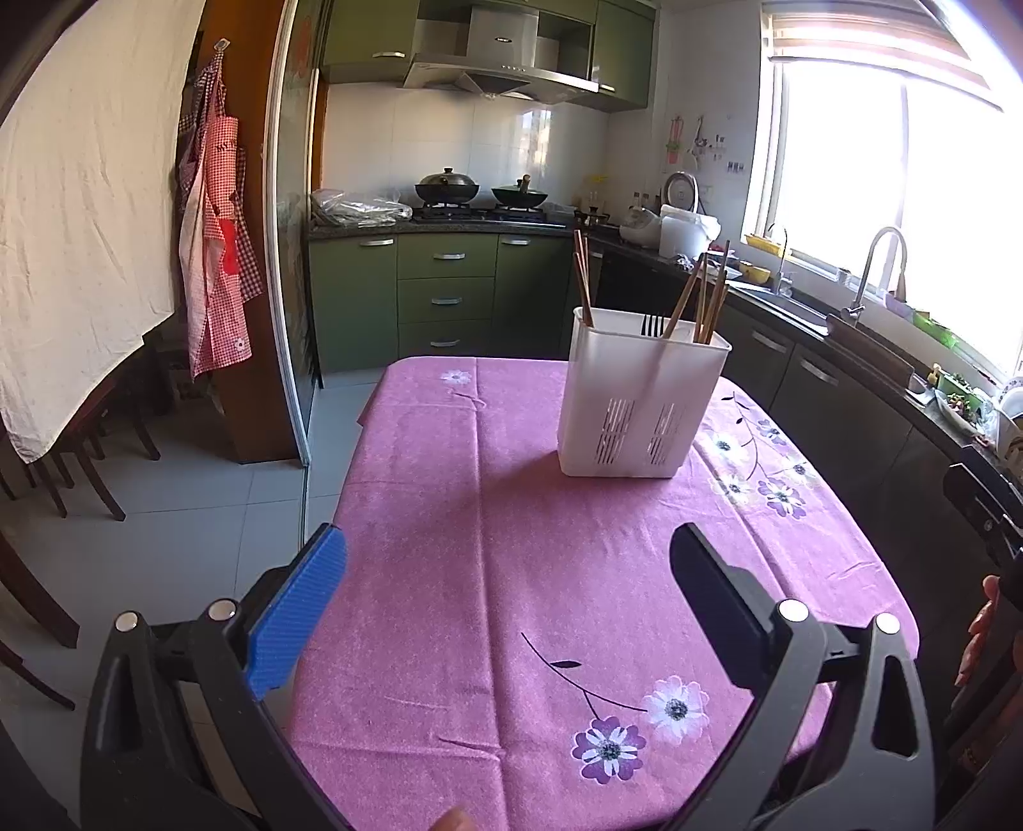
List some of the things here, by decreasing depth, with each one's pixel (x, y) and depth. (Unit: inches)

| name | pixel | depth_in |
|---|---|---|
| black wok | [509, 196] | 71.5 |
| black gas stove | [448, 213] | 69.8 |
| black wok | [449, 186] | 64.2 |
| clear plastic bag | [332, 206] | 56.2 |
| white plastic bucket | [688, 233] | 50.6 |
| red checkered apron | [220, 271] | 32.9 |
| black fork | [653, 326] | 14.1 |
| white plastic bucket | [634, 404] | 13.4 |
| pink floral tablecloth | [507, 638] | 9.5 |

